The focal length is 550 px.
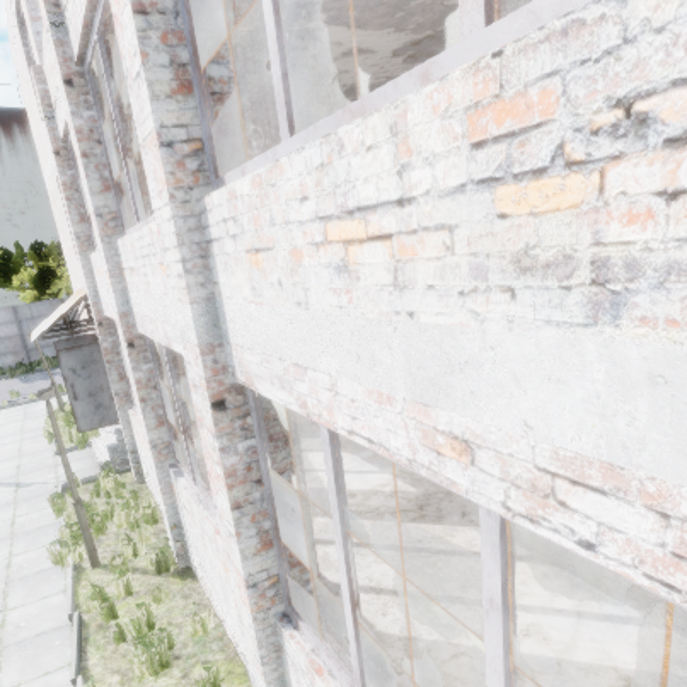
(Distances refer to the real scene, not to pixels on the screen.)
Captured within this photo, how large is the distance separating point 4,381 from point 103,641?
2652 centimetres

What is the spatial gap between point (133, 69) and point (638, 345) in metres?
3.83

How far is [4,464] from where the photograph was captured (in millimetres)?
14951

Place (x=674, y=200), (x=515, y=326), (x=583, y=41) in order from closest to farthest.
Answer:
1. (x=674, y=200)
2. (x=583, y=41)
3. (x=515, y=326)

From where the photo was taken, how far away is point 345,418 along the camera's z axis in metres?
2.59

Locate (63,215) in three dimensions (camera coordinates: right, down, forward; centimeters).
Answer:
(-799, -356, 1539)

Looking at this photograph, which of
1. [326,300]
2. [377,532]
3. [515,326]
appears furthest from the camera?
[377,532]

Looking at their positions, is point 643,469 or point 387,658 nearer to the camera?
point 643,469

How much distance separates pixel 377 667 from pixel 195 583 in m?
4.52

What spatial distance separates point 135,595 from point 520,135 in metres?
8.83

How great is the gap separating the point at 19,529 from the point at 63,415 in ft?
27.8

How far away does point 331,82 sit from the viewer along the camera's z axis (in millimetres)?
11815

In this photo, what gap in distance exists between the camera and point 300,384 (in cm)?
298

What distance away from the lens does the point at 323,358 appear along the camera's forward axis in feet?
8.79

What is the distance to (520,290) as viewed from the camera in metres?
1.56

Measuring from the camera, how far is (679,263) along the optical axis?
1197mm

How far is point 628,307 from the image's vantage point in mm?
1302

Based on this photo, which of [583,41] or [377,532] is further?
[377,532]

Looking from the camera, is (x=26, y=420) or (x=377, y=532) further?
(x=26, y=420)

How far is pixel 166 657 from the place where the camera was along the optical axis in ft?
20.8

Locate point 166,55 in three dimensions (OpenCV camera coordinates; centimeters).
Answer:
(-118, -184, 375)

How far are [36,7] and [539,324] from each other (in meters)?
13.4

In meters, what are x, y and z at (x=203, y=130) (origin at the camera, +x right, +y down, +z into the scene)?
(-0.97, -1.42, 3.87)
